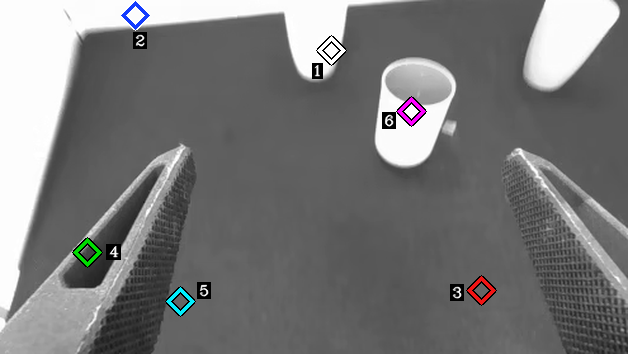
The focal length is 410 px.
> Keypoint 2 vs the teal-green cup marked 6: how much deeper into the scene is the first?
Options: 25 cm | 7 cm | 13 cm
25 cm
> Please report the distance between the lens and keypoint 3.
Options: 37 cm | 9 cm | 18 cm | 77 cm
37 cm
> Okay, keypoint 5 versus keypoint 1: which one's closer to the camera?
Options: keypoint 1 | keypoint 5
keypoint 5
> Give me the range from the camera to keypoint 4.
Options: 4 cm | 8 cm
8 cm
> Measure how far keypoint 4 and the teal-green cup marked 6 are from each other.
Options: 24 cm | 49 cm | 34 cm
34 cm
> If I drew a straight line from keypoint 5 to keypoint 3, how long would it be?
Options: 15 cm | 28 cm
28 cm
